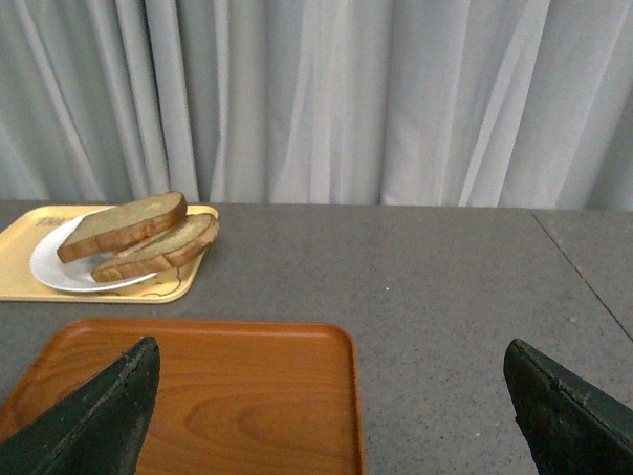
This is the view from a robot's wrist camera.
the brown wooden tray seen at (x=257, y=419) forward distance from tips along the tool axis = 6.3 inches.
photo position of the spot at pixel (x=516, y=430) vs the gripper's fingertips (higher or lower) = Lower.
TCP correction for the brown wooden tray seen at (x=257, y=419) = Left 1.7 inches, down 8.9 inches.
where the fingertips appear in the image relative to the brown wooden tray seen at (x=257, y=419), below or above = Above.
